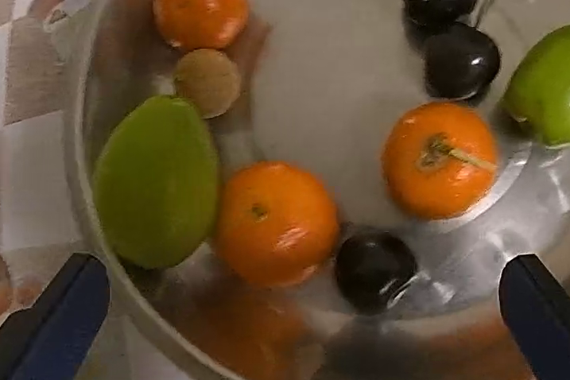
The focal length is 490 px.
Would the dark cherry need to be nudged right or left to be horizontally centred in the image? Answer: Left.
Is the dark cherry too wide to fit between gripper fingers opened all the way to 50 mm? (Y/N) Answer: N.
